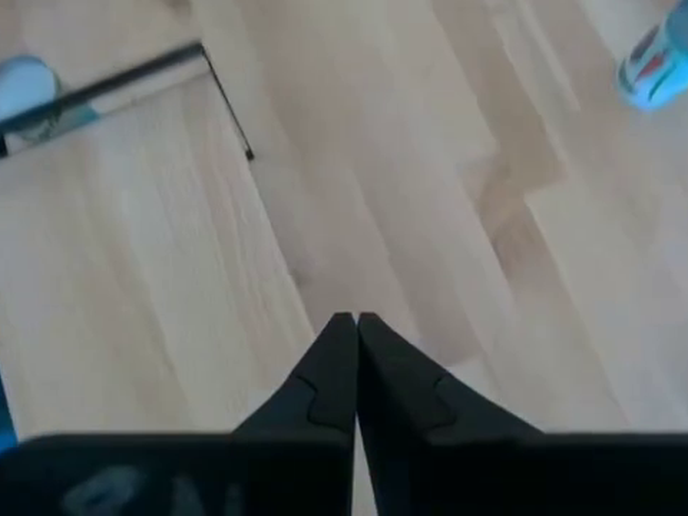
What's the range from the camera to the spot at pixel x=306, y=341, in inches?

11.3 inches

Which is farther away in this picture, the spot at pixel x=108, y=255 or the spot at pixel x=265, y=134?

the spot at pixel x=265, y=134

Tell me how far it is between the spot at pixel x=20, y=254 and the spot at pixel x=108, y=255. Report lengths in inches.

2.4 inches

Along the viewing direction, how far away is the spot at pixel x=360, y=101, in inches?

18.7 inches

